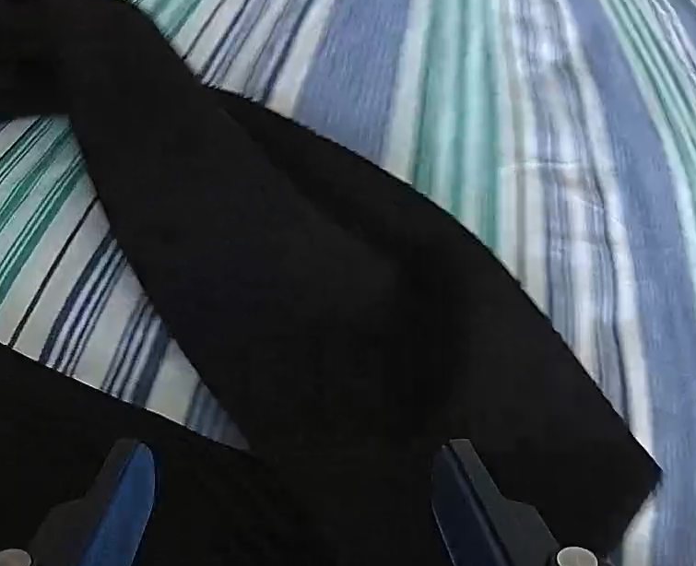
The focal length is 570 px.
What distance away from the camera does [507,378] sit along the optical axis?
0.713 ft

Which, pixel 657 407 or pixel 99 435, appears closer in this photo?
pixel 99 435

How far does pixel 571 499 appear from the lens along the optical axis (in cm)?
19.2

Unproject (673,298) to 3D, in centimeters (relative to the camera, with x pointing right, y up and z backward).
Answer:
(19.0, -0.7, -29.2)

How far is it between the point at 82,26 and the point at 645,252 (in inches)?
13.26

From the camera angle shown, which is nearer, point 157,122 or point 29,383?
point 29,383

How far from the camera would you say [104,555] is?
7.9 cm

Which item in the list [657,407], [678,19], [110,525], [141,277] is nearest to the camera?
[110,525]

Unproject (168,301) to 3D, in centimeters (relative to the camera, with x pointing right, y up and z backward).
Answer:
(-7.1, -0.7, -21.7)

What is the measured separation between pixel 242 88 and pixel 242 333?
0.159 metres

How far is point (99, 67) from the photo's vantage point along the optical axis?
0.791 feet

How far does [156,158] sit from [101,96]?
1.79 inches

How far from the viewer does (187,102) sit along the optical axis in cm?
24.5

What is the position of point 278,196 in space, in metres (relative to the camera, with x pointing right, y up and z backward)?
(-0.030, 0.037, -0.244)

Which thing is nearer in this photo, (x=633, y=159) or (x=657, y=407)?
(x=657, y=407)

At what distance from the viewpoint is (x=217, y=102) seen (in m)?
0.258

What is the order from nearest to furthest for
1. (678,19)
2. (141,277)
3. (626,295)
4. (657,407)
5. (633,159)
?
(141,277) < (657,407) < (626,295) < (633,159) < (678,19)

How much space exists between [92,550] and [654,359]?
27.5cm

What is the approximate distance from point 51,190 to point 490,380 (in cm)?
21.5

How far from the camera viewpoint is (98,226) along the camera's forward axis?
0.776 ft

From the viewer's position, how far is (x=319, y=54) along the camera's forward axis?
335mm

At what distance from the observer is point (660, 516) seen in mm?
216
